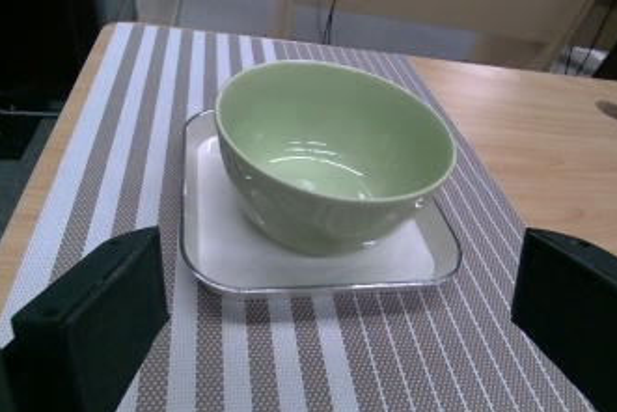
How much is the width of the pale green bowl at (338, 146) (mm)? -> approx. 110 mm
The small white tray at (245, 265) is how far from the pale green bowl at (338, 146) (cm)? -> approx. 10.3 cm
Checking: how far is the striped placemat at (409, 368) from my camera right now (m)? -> approx. 0.190 m
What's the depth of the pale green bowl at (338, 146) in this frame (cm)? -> approx. 26.3 cm
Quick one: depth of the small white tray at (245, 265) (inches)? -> approx. 8.3 in
